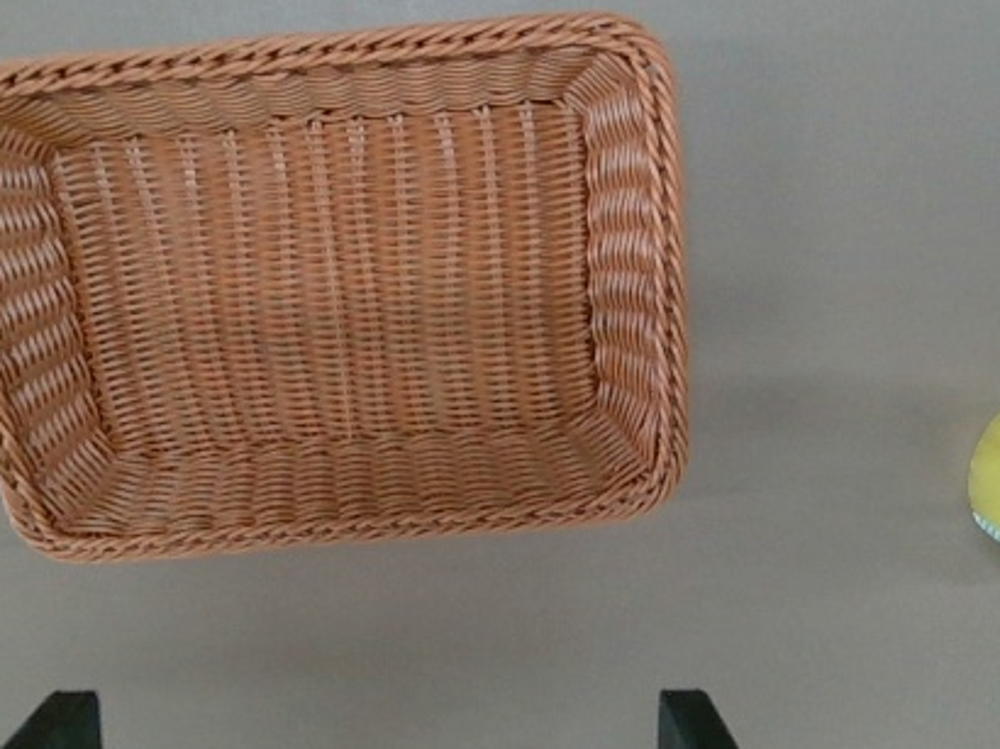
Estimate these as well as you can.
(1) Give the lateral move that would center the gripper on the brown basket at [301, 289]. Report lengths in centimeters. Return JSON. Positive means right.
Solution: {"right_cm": -6.5}
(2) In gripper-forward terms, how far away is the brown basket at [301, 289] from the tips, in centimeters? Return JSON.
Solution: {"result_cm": 34.3}
